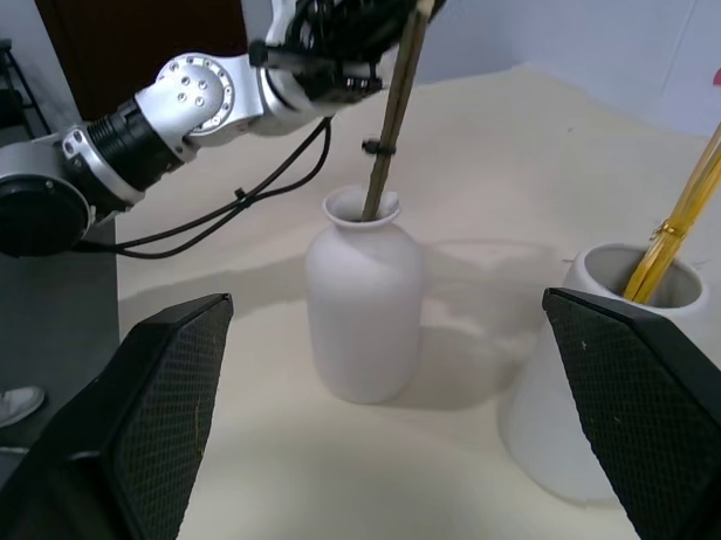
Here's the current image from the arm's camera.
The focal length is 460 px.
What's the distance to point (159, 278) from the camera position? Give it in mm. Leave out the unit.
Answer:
415
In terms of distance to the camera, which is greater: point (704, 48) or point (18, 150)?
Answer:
point (704, 48)
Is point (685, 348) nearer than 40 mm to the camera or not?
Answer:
No.
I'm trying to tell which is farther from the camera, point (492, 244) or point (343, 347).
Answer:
point (492, 244)
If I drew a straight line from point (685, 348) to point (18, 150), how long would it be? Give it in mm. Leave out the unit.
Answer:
359
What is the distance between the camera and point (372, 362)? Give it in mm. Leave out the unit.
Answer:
288
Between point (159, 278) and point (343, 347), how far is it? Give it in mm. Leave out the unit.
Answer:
218
